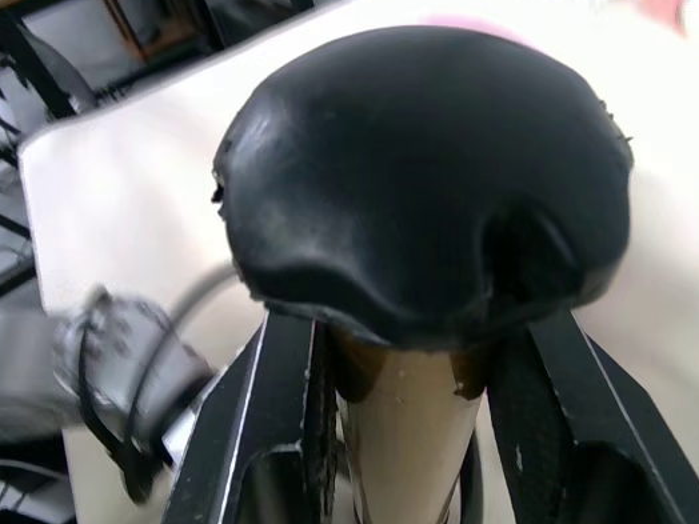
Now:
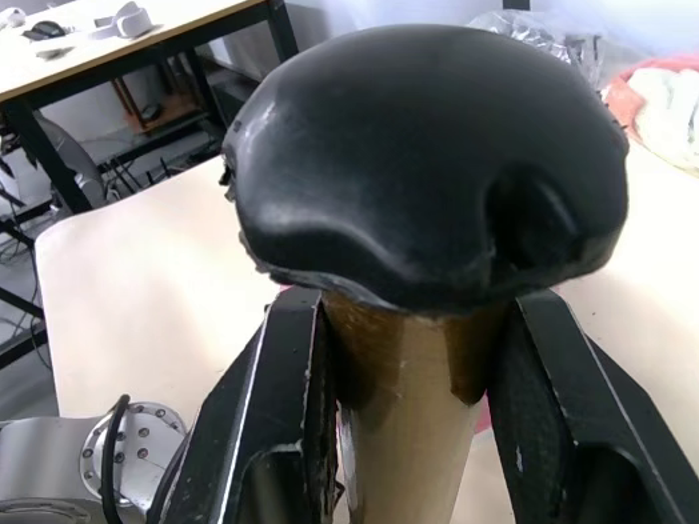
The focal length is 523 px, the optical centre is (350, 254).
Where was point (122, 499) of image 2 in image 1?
[98, 396]
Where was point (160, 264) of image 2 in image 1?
[153, 171]
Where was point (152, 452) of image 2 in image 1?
[132, 347]
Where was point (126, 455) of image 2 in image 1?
[105, 352]
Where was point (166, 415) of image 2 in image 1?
[148, 308]
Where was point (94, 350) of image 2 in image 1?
[83, 257]
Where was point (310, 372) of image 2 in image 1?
on the gripper
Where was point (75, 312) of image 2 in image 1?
[64, 221]
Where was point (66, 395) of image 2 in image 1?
[54, 302]
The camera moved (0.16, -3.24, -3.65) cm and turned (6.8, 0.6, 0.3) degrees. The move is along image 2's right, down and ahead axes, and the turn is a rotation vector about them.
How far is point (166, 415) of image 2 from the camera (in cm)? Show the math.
In image 1: (148, 308)
Lens distortion: small
Without the rotation = (148, 308) rotated by (-6.8, -0.6, -0.3) degrees = (138, 373)
Parallax in y = 373 - 415 = -42 px
Pixels from centre = 373 - 254 = 119 px
Depth = (focal length * move down - pixels from centre * move ahead) / parallax = (523 * (-3.24) - 119 * (-3.65)) / (-42) = (-1694.52 - (-434.35)) / (-42) = -1260.17 / (-42) = 30.0 cm
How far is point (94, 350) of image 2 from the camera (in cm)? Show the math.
In image 1: (83, 257)
Lens distortion: small
Without the rotation = (83, 257) rotated by (-6.8, -0.6, -0.3) degrees = (74, 321)
Parallax in y = 321 - 350 = -29 px
Pixels from centre = 321 - 254 = 67 px
Depth = (focal length * move down - pixels from centre * move ahead) / parallax = (523 * (-3.24) - 67 * (-3.65)) / (-29) = (-1694.52 - (-244.55)) / (-29) = -1449.97 / (-29) = 50.0 cm
